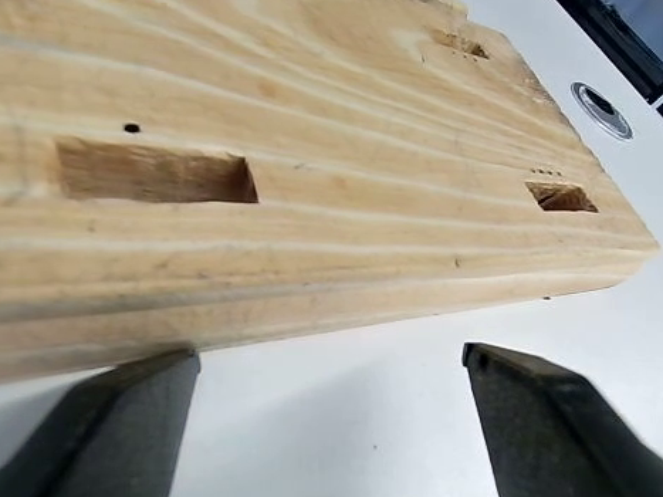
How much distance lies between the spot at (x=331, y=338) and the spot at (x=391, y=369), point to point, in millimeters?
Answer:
21 millimeters.
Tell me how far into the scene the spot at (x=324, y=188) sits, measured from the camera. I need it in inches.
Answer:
4.3 inches.
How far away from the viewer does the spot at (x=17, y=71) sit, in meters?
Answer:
0.089 meters.
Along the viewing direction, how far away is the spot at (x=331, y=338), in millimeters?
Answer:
123 millimeters.
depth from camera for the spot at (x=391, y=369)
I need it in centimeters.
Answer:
12.5 centimeters.
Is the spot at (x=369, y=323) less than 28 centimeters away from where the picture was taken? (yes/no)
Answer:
Yes.
